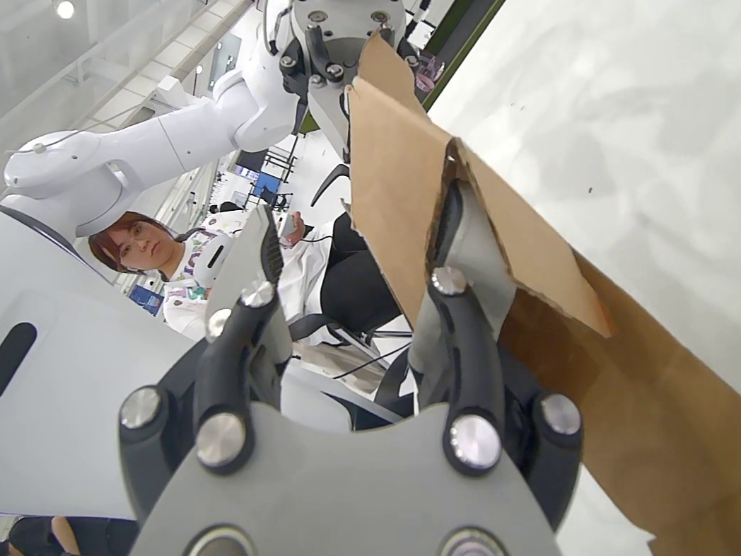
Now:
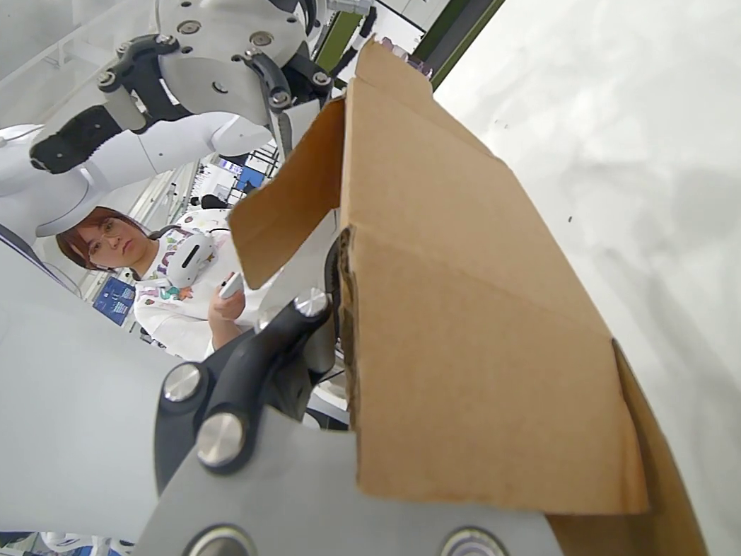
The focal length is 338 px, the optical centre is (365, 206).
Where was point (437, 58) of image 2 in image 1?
[449, 50]
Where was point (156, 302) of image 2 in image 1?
[184, 303]
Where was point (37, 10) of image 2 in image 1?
[54, 30]
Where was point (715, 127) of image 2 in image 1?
[722, 90]
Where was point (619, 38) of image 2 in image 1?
[627, 14]
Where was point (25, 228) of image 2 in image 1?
[65, 228]
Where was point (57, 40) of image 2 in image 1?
[76, 58]
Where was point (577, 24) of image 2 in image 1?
[585, 4]
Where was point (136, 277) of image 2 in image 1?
[165, 279]
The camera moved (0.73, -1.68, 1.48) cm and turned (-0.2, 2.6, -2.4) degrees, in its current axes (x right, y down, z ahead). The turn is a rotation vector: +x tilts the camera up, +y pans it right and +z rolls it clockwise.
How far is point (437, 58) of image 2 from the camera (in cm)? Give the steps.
Same point in image 1: (449, 50)
Lens distortion: small
With the camera's turn undone = (449, 50) rotated by (0.2, -2.6, 2.4) degrees = (439, 54)
Disparity in y = 54 - 58 = -4 px, too small to triangulate
Estimated depth ≈ 103.0 cm
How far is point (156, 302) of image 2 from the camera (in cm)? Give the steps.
Same point in image 1: (184, 303)
Lens distortion: small
With the camera's turn undone = (184, 303) rotated by (0.2, -2.6, 2.4) degrees = (160, 296)
Disparity in y = 296 - 302 = -6 px, too small to triangulate
Estimated depth ≈ 89.7 cm
